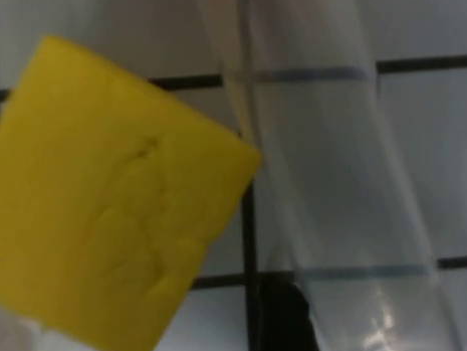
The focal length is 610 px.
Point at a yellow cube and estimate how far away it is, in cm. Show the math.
Location: (96, 249)
Edge pixels: (32, 319), (156, 88)
Size in pixels = √((156 − 32)² + (319 − 88)²) = 262 px
True size ≈ 3.7 cm
Distance = focal length × true size ÷ size in pixels = 610 × 3.7 ÷ 262 = 8.6 cm
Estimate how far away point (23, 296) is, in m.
0.086
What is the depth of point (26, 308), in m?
0.086
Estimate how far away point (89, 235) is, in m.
0.087
